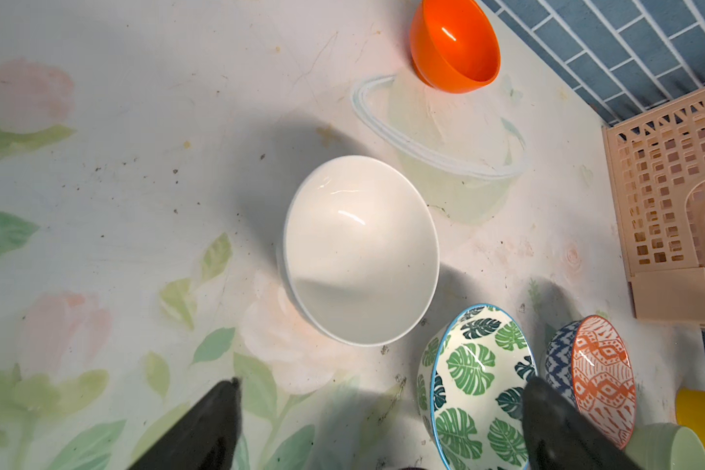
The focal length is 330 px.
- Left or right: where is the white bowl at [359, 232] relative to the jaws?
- left
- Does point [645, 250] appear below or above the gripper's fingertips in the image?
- above
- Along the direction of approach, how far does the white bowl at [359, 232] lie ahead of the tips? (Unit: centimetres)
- 17.0 centimetres
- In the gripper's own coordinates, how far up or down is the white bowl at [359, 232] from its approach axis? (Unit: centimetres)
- down: 6.2 centimetres
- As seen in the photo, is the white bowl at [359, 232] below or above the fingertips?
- above
